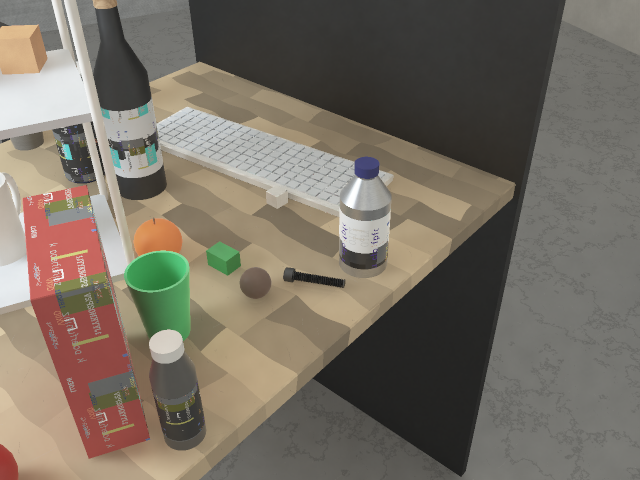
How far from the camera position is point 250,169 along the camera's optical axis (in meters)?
1.066

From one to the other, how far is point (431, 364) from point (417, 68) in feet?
2.088

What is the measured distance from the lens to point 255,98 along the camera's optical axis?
4.273 feet

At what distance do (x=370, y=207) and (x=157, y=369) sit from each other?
33.0 centimetres

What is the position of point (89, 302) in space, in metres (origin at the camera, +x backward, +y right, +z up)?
(-0.561, -0.192, -0.052)

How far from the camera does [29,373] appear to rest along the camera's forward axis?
29.89 inches

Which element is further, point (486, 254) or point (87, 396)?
point (486, 254)

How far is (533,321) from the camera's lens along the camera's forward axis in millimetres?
1930

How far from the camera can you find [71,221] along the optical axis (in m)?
0.623

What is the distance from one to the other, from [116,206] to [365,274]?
0.323 m

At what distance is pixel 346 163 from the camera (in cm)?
107.7

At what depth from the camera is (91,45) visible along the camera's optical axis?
359.5cm

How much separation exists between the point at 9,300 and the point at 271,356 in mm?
342

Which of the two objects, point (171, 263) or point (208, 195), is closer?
point (171, 263)

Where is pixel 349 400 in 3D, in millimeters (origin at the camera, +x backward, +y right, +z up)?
(-1701, 74, -405)

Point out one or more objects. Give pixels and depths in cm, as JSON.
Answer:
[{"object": "cup", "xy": [165, 301], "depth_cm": 73.6}, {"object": "ball", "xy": [255, 282], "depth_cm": 82.7}]

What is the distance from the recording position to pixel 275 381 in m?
0.747
